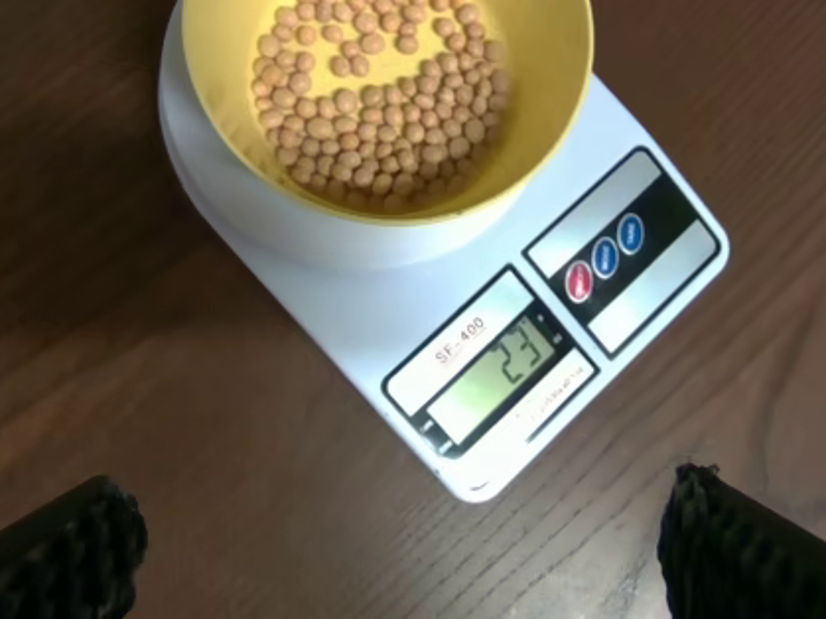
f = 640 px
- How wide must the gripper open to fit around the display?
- ~1.8 centimeters
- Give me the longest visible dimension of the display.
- ~5.1 centimeters
